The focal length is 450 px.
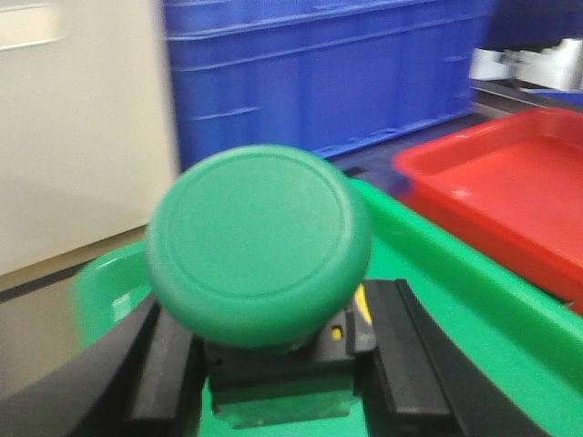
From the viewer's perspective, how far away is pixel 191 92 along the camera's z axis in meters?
0.42

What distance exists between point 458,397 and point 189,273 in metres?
0.05

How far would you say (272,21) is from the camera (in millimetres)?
432

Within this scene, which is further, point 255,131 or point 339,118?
point 339,118

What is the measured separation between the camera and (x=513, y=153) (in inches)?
20.08

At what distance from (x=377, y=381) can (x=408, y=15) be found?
50.7cm

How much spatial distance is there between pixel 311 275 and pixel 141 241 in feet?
1.06

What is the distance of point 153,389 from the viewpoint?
0.265ft

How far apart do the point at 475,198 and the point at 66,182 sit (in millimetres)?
369

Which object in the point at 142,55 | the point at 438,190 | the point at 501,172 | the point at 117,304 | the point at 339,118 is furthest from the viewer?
the point at 339,118

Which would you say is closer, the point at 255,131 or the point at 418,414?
the point at 418,414

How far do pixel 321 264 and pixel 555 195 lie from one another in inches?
17.58

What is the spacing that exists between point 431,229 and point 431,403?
11.30 inches

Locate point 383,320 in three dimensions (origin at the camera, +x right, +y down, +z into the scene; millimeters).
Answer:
(22, 26, 95)

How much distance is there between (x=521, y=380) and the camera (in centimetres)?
26.3

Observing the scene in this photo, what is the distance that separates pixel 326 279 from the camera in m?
0.07

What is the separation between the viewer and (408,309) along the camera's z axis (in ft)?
0.32

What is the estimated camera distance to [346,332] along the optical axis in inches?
3.58

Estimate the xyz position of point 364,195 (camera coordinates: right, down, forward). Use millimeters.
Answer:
(76, -3, 401)

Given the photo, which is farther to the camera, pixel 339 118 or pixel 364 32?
pixel 339 118

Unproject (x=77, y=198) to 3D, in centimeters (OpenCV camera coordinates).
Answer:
(-17.0, 0.0, 38.3)

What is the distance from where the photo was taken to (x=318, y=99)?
1.644 feet

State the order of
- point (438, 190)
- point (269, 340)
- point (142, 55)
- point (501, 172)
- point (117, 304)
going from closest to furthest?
1. point (269, 340)
2. point (117, 304)
3. point (142, 55)
4. point (438, 190)
5. point (501, 172)
